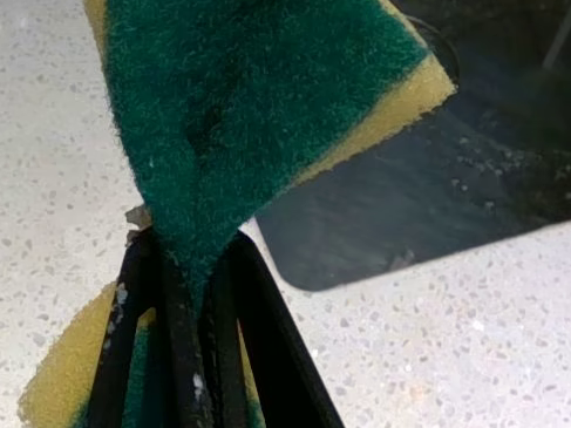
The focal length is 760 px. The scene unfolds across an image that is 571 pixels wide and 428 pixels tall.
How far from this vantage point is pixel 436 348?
1.116 ft

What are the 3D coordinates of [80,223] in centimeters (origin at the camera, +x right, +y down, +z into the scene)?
(-9.8, 0.4, 35.4)

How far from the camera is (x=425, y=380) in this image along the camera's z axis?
0.33 m

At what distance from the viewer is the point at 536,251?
1.249 feet

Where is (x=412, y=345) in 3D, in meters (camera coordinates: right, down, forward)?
(0.052, 0.057, 0.340)

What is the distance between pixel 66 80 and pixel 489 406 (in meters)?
0.26

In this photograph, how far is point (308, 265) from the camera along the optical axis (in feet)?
2.06

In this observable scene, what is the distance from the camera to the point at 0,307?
323 mm

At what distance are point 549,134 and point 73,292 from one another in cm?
51.7

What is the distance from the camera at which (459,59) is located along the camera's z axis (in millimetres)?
759

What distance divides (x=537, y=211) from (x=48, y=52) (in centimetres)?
44.2

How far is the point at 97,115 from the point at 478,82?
0.45 metres

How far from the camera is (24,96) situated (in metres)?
0.39

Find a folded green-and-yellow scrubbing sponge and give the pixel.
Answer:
[238, 70]

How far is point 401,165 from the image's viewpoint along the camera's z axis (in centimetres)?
69.1
